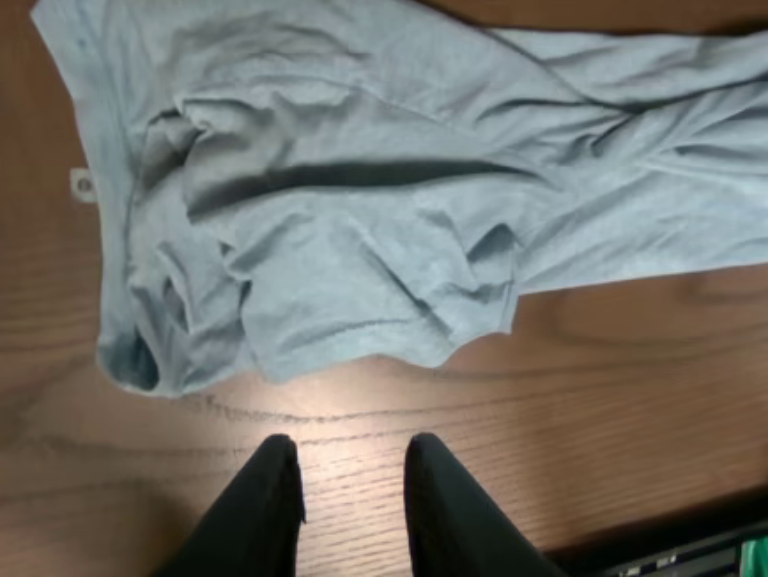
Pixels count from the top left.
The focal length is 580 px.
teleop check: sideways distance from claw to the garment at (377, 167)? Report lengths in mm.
Right 13 mm.

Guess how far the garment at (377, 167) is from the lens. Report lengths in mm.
Around 296 mm.

